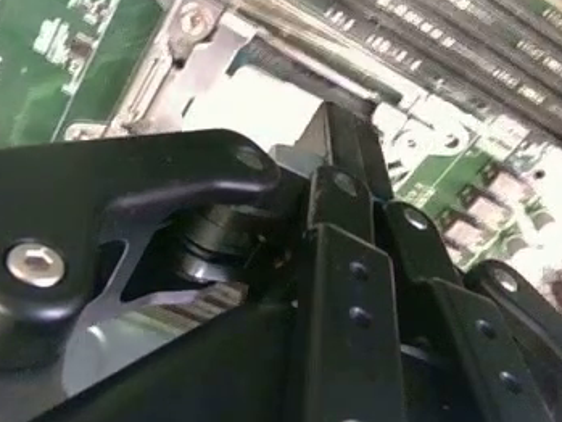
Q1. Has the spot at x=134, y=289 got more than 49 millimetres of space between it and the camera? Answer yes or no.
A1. Yes

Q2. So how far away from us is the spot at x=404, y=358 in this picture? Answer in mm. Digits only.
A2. 93

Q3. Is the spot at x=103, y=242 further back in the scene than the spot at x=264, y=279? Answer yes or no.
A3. No

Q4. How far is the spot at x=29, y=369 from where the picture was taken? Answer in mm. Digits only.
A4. 72

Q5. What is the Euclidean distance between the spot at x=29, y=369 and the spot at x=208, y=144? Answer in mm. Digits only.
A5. 49

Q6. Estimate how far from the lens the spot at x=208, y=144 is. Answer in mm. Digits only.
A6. 109

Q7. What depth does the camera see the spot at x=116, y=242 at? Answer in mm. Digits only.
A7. 92

